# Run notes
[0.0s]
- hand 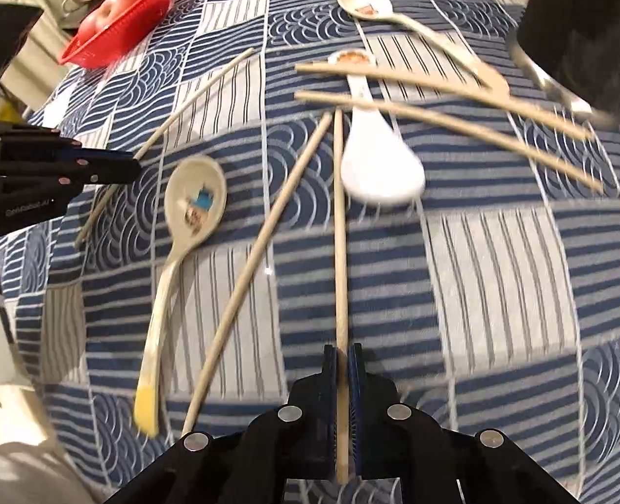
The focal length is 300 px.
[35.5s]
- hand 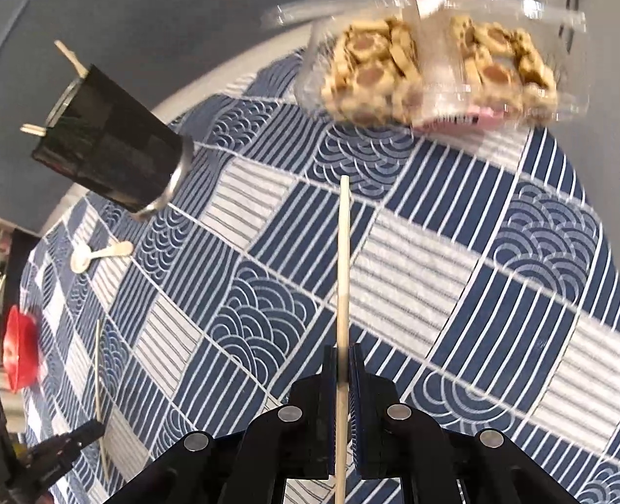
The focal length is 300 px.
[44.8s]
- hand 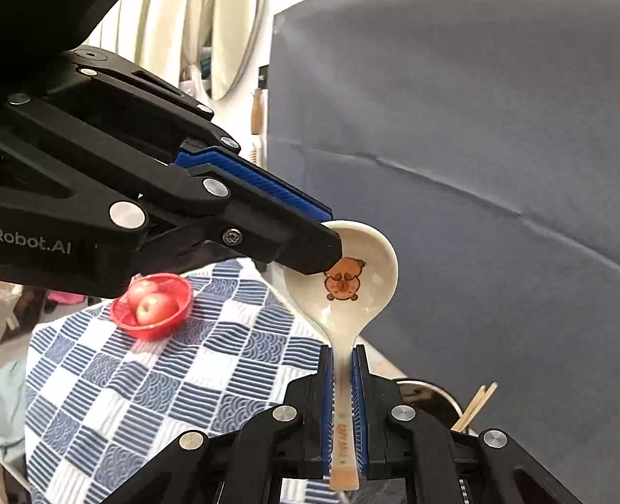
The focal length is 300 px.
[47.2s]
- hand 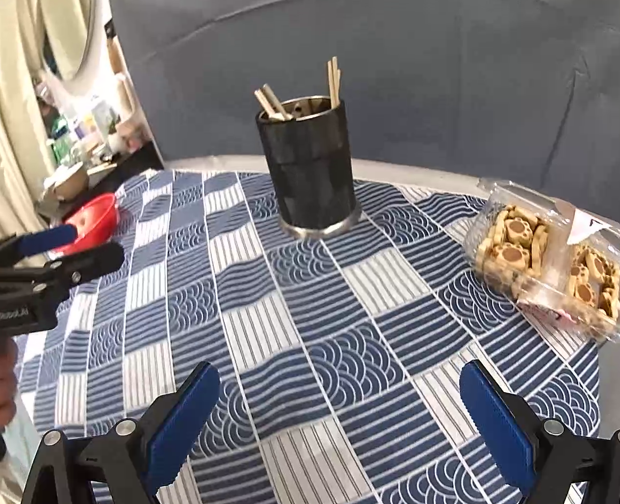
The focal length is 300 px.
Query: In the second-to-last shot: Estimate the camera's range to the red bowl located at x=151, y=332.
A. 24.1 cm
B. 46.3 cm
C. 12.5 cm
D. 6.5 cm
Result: B
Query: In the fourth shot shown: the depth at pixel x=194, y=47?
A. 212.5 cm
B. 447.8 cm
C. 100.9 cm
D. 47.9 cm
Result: D
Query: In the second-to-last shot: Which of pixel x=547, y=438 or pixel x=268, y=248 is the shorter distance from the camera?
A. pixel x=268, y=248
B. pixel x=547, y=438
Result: A
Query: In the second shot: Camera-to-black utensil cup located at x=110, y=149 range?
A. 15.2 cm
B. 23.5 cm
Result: B
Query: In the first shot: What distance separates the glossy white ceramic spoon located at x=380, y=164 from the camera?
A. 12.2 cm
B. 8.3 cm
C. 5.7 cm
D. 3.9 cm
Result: A
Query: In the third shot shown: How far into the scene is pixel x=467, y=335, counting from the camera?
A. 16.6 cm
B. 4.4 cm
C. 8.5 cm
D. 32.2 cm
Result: D
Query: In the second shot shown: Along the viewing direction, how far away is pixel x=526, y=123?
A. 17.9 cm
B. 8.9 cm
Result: A
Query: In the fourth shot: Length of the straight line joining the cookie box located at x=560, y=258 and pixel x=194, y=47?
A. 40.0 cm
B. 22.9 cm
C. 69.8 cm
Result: C
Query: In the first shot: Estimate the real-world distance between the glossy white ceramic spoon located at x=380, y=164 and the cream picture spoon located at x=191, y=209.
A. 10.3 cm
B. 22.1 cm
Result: A
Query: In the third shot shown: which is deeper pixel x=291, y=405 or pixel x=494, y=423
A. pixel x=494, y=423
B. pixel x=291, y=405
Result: A
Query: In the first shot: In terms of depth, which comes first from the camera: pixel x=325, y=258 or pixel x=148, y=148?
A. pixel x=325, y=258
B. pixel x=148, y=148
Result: A
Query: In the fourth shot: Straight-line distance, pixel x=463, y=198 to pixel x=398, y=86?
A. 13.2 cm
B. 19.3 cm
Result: B
